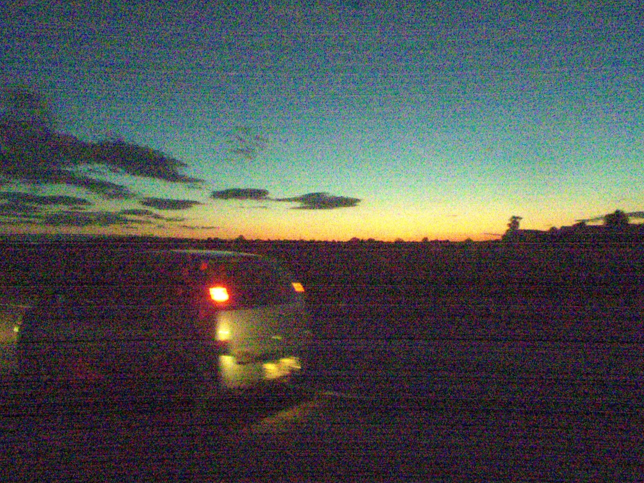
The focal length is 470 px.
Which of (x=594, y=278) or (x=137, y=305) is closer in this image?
(x=137, y=305)

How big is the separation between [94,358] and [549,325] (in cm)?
998

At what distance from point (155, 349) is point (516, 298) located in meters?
10.9

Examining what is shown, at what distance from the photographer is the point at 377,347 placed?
334 inches

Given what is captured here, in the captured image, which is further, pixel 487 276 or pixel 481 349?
pixel 487 276

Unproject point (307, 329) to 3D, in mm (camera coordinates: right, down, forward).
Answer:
(-124, 692, 3840)

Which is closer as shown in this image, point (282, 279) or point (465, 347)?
point (282, 279)

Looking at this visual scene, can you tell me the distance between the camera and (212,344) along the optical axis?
4.17 m

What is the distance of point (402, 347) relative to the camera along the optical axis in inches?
333

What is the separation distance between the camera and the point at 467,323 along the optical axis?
11597 mm

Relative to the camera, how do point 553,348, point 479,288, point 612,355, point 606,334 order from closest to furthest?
point 612,355
point 553,348
point 606,334
point 479,288

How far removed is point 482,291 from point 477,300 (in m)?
1.62

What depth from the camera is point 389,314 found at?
13.4 m

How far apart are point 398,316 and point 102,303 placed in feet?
30.8

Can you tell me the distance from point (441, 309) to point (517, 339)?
3770 mm

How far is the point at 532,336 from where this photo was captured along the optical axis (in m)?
9.55

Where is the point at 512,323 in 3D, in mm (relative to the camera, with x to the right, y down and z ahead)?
(4660, 1940, 11507)

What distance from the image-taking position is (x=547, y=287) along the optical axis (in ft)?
53.5

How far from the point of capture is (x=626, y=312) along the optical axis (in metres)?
11.6

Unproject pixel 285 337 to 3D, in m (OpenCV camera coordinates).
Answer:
(-0.30, 0.75, 3.82)

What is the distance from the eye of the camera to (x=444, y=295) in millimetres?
13025

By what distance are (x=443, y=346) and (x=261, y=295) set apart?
520cm

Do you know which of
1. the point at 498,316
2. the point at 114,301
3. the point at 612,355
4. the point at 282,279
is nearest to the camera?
the point at 282,279
